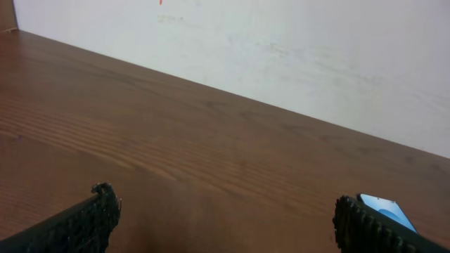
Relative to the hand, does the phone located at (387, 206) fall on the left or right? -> right
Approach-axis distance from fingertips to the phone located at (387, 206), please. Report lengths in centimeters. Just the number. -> 21.3
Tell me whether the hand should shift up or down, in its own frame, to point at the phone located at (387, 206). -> down
